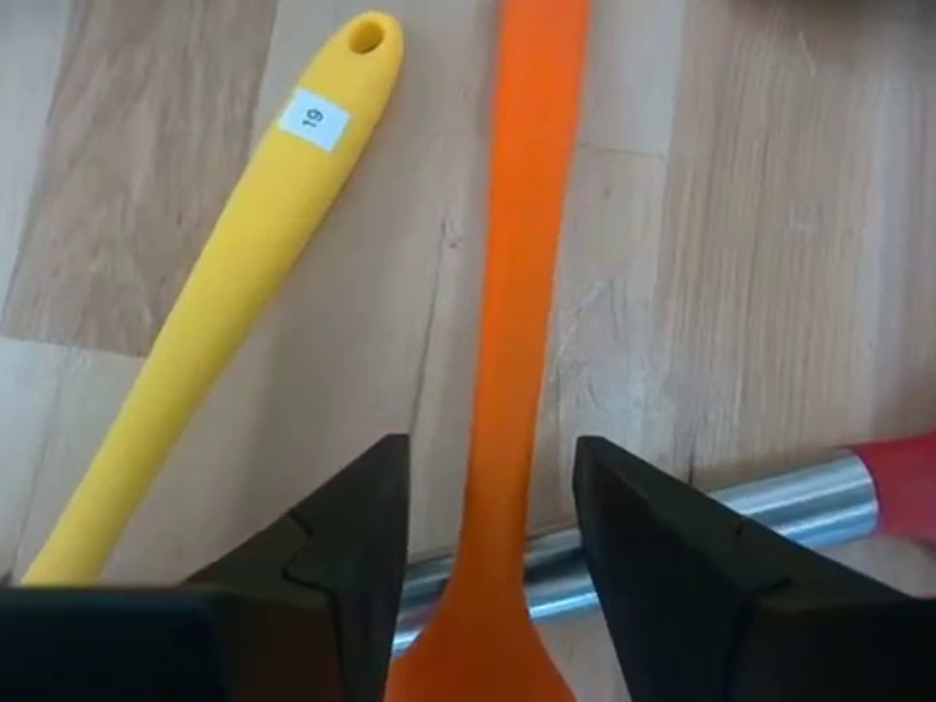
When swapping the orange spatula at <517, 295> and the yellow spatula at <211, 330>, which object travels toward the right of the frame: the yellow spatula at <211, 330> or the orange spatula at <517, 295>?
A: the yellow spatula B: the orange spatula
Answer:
A
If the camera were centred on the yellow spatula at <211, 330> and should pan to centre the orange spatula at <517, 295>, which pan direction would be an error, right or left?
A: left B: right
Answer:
A
